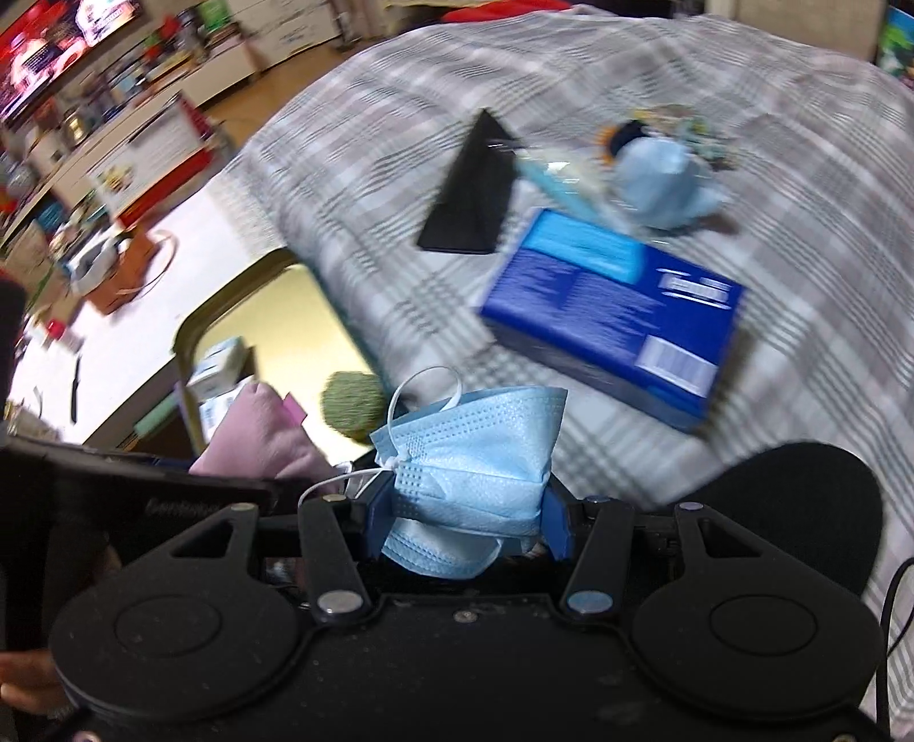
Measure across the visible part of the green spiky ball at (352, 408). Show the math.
Actual size ≈ 5.6 cm
Edge pixels: (340, 433), (369, 374)
Size in pixels = √((369 - 340)² + (433 - 374)²) = 66 px
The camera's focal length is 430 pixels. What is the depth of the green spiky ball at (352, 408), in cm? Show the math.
Depth = focal length · actual size / size in pixels = 430 · 5.6 / 66 = 36.5 cm
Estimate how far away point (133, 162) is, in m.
0.571
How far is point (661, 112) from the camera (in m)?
0.368
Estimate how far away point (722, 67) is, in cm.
44.0
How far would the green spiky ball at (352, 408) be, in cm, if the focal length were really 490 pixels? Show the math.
Depth = focal length · actual size / size in pixels = 490 · 5.6 / 66 = 41.6 cm
